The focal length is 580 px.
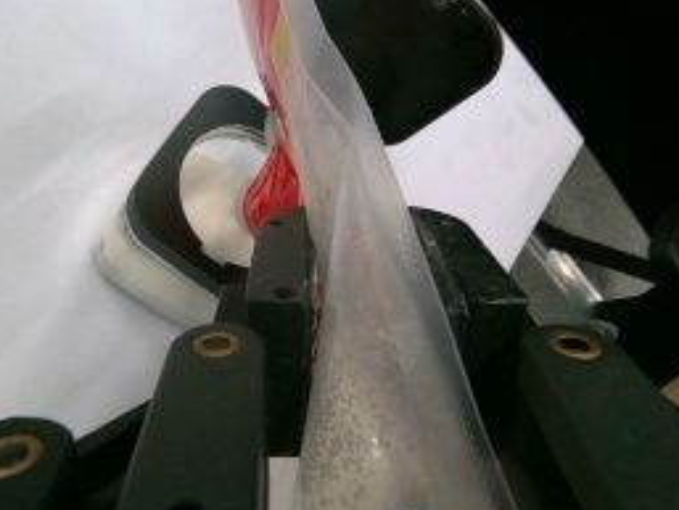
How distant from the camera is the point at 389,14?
7.60 inches

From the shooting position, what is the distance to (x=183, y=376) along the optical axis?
69 mm

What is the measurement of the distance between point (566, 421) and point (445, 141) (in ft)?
1.16

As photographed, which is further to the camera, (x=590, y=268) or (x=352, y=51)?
(x=590, y=268)

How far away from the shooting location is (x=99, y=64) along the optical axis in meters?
0.28

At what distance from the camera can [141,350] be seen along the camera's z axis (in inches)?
10.23

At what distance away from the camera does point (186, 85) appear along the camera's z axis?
0.987 ft

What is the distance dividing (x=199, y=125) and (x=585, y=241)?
1423mm

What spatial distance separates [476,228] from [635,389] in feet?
1.11

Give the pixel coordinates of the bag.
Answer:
[363,196]

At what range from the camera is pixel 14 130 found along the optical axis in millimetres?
248

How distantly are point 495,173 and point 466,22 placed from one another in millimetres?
246

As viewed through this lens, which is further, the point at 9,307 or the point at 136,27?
the point at 136,27

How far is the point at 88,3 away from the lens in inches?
11.02

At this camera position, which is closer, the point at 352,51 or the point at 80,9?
the point at 352,51

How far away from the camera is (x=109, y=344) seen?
252mm

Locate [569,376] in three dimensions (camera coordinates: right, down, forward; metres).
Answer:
(0.027, 0.015, 0.071)

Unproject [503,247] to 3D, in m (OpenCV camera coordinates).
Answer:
(0.114, -0.006, 0.410)
